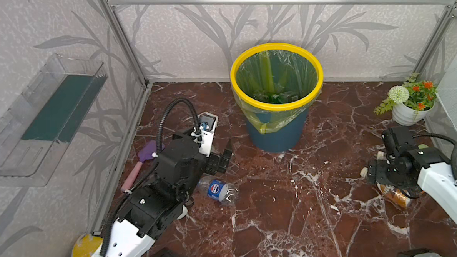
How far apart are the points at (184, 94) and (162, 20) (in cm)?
30.7
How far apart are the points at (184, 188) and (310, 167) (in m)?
0.542
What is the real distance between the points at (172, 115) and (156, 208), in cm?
68.2
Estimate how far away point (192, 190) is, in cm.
56.0
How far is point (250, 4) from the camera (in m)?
1.018
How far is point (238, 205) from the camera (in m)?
0.890
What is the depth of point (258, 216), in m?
0.869
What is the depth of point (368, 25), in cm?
108.1
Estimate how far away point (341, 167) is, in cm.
98.0
